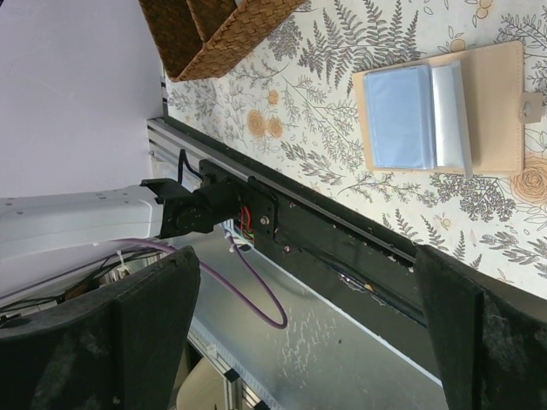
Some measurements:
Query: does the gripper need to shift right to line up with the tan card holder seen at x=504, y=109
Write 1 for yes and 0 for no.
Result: 1
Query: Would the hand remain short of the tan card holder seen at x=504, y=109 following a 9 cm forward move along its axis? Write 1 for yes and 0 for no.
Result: 1
